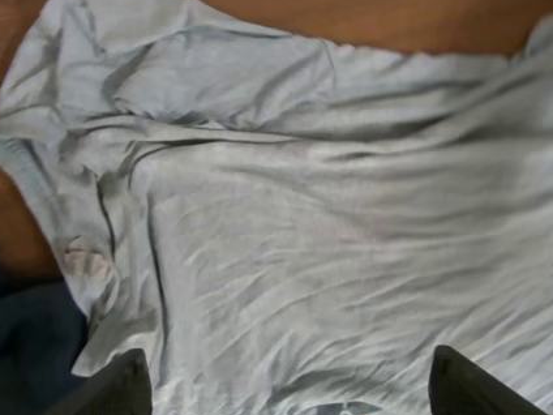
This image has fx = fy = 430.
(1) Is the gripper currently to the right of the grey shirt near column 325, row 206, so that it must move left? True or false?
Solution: false
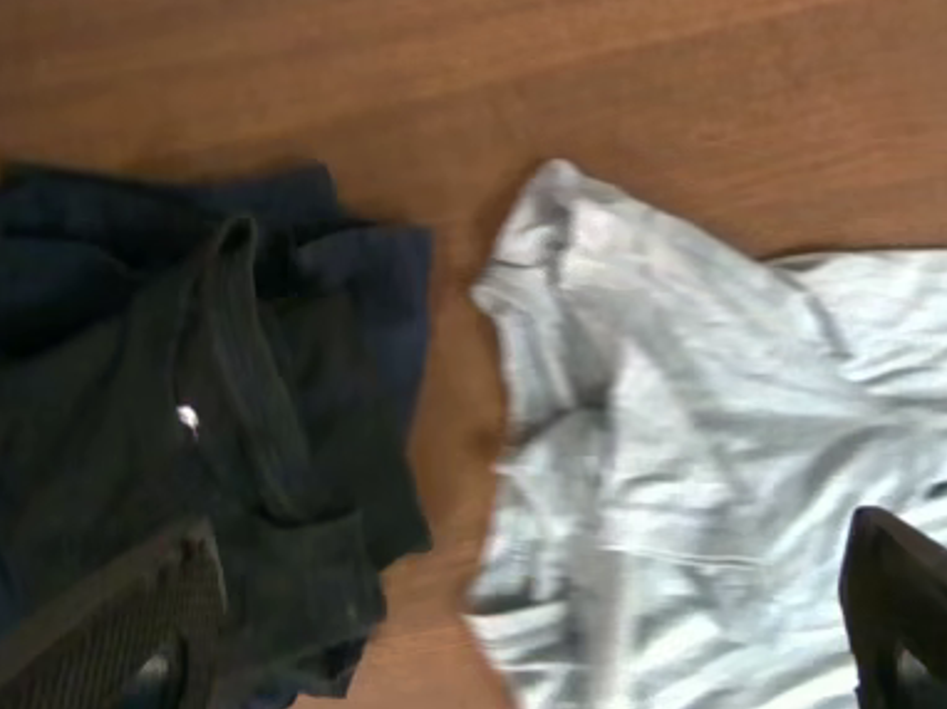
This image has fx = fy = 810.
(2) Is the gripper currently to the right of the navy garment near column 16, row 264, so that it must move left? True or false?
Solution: true
